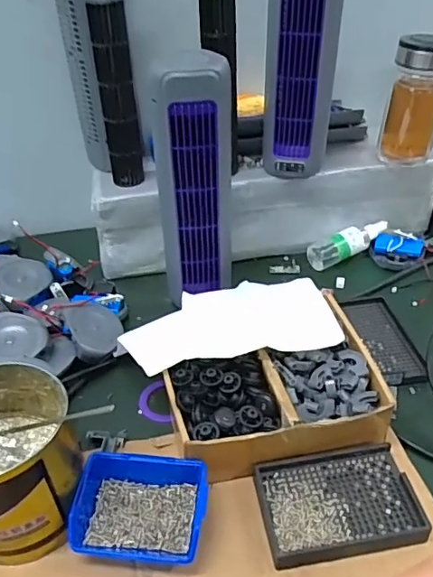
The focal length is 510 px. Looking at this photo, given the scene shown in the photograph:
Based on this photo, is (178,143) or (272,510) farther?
(178,143)

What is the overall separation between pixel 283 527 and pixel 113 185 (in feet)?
1.569

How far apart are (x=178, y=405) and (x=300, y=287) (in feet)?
0.719

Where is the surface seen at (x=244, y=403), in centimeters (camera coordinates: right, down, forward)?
(2.7, 11.1, 49.1)

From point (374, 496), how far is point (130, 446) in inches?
9.35

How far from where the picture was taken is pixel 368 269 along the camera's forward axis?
0.740m

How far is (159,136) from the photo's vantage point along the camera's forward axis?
54.3 centimetres

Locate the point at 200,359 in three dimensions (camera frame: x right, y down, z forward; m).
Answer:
(-0.016, 0.073, 0.515)

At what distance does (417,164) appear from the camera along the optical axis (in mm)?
741

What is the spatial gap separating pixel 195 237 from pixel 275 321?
0.476ft

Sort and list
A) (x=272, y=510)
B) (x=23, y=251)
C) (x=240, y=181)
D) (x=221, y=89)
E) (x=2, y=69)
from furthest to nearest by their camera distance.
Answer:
(x=2, y=69), (x=23, y=251), (x=240, y=181), (x=221, y=89), (x=272, y=510)

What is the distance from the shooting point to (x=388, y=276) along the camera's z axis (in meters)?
0.724

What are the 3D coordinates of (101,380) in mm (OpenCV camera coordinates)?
(-131, 106, 580)

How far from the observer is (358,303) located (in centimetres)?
66.7

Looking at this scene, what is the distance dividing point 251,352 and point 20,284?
328mm

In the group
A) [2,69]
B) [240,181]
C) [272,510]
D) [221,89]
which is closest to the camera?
[272,510]

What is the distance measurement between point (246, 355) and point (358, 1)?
1310mm

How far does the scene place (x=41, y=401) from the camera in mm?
464

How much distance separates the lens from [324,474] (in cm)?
47.0

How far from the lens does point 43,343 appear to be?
1.884 feet

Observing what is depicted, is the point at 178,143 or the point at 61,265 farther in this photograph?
the point at 61,265

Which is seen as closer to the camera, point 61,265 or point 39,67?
point 61,265

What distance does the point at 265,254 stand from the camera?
777mm
